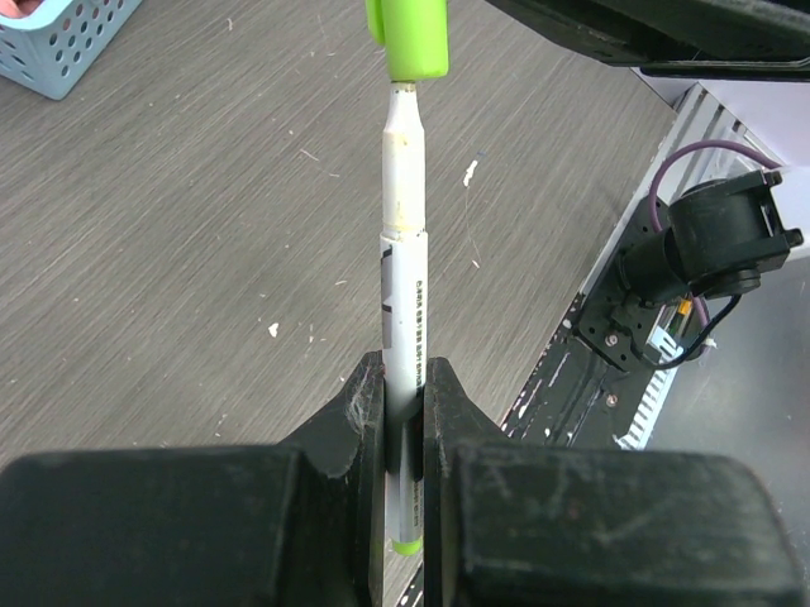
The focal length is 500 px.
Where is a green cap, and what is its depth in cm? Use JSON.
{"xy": [409, 25], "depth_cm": 8.2}
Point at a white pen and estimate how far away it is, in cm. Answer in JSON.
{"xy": [403, 239], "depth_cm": 9.8}
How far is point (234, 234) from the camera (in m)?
0.38
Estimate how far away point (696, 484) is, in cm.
3.3
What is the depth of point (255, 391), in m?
0.35
